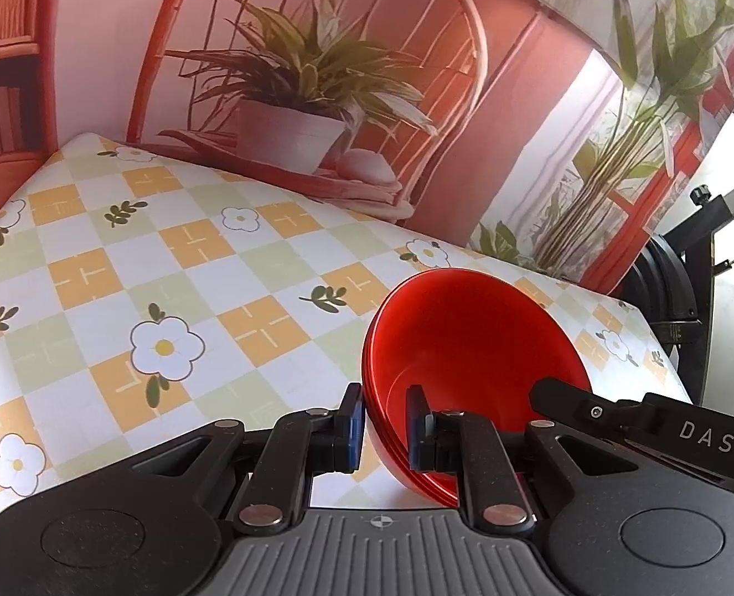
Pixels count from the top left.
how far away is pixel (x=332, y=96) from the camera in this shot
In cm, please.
Approximately 46.9cm.
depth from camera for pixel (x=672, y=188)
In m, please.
Around 0.625m.
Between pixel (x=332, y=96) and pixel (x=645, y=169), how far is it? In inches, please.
About 21.8in, straight-line.
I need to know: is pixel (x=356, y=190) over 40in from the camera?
nope
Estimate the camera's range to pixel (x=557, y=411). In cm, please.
Its depth is about 15.3cm.
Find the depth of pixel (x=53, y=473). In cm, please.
Estimated at 18.4cm.
